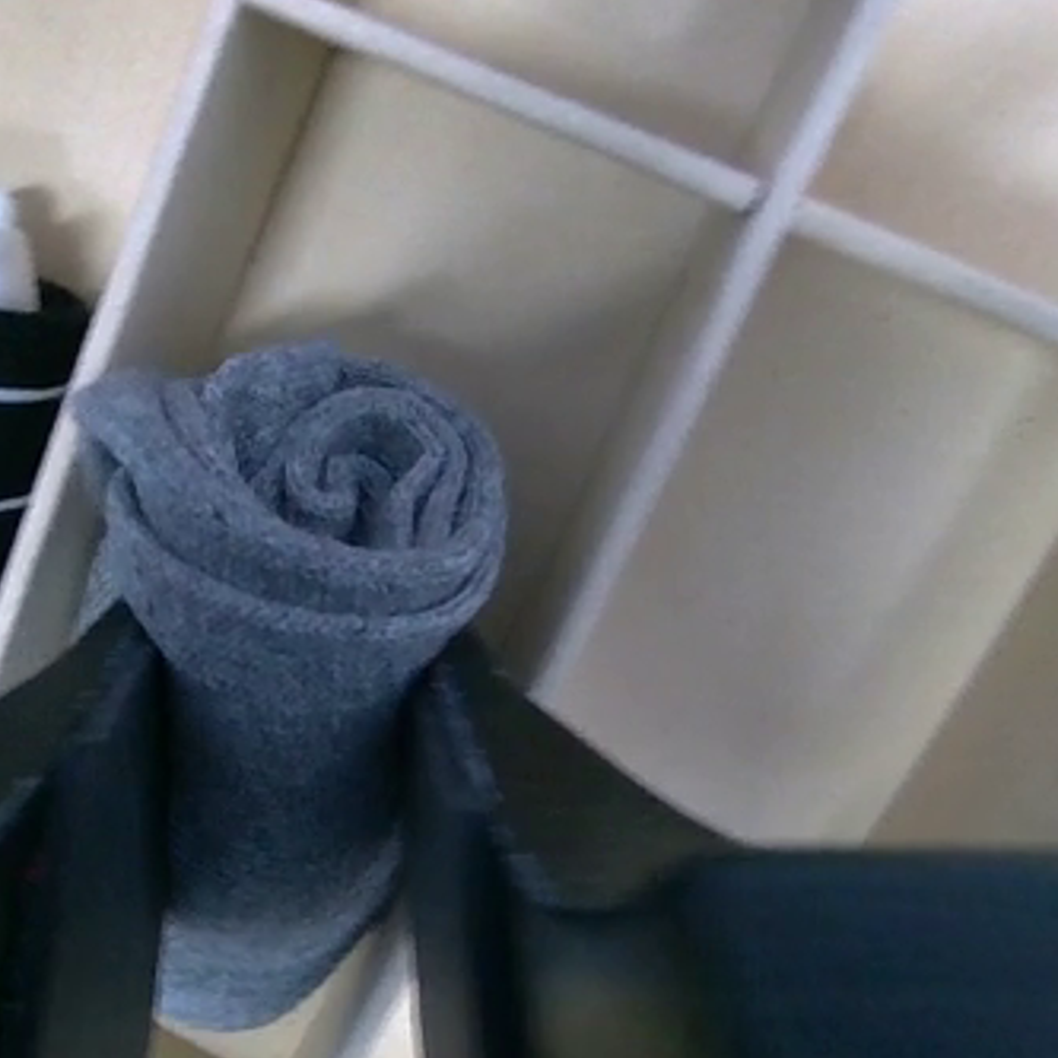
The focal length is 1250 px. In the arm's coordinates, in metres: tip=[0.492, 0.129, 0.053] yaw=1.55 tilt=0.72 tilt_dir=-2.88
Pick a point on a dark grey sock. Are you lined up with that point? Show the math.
Dark grey sock: at (306, 503)
Going straight down, the gripper lands at: (298, 610)
Error right in the picture ≈ 0.007 m
Error up in the picture ≈ 0.017 m
Picture right, in the arm's axes = (cos(yaw), sin(yaw)) = (cos(1.55), sin(1.55)) = (0.021, 1.000)
Picture up, in the arm's axes = (-sin(yaw), cos(yaw)) = (-1.000, 0.021)
Move = error right · picture right + error up · picture up = 0.007 · (0.021, 1.000) + 0.017 · (-1.000, 0.021) = (-0.017, 0.007) m
Target = tip + move = (0.492, 0.129) + (-0.017, 0.007) = (0.475, 0.136) m
Distance to move = √((-0.017)² + 0.007²) = 0.018 m
Lined up (within 0.02 m)? 0.018 < 0.02, so yes
